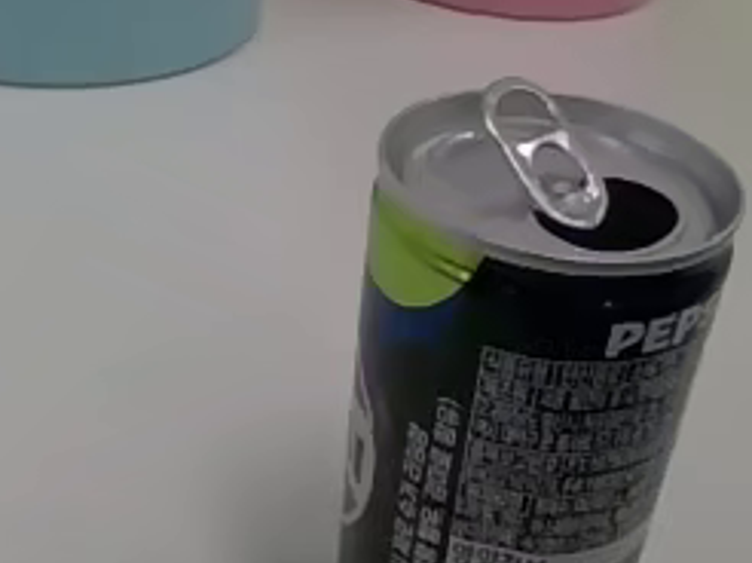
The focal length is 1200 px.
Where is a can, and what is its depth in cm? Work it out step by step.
Position in the image: (524, 466)
Edges: (354, 389), (667, 460)
Span in the image = √((667 − 354)² + (460 − 389)²) = 321 px
True span ≈ 4.9 cm
Distance from the camera = focal length × true span ÷ span in the image = 1200 × 4.9 ÷ 321 = 18.3 cm
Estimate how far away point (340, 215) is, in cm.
36.2
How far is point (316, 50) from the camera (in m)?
0.469
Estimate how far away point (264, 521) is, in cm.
25.1
